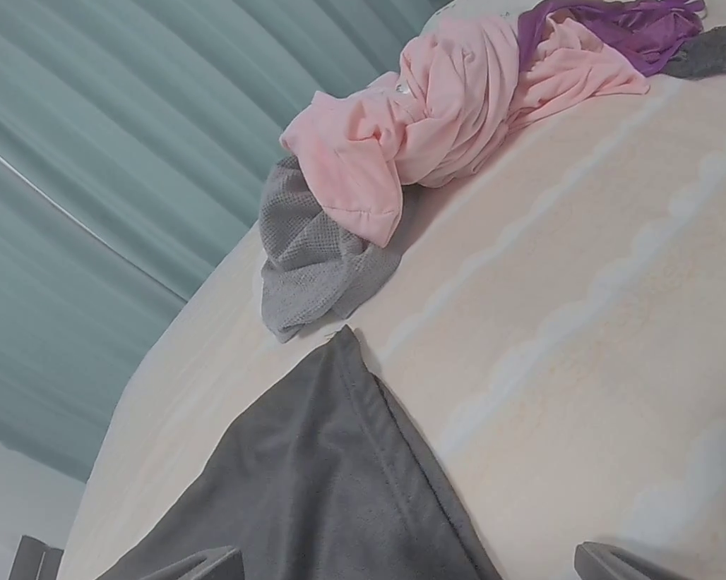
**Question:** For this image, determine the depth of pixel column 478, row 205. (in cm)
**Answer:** 25.0 cm.

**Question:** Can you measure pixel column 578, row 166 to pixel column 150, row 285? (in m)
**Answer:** 1.657 m.

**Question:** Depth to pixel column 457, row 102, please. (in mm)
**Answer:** 248 mm.

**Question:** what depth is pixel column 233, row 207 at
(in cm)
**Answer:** 144.3 cm.

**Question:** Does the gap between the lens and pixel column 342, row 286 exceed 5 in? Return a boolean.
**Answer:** True

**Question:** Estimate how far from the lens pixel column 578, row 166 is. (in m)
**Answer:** 0.202 m.

